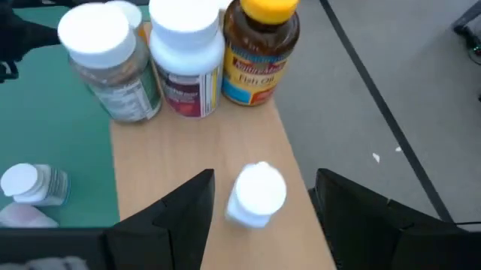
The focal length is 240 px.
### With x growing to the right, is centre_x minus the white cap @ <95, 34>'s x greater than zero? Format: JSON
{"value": "yes"}

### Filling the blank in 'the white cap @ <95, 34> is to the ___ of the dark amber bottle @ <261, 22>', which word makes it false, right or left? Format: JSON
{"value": "right"}

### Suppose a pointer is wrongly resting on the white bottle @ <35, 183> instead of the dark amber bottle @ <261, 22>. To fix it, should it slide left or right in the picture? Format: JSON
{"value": "right"}

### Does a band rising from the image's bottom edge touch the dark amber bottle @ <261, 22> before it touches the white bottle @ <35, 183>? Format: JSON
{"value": "no"}

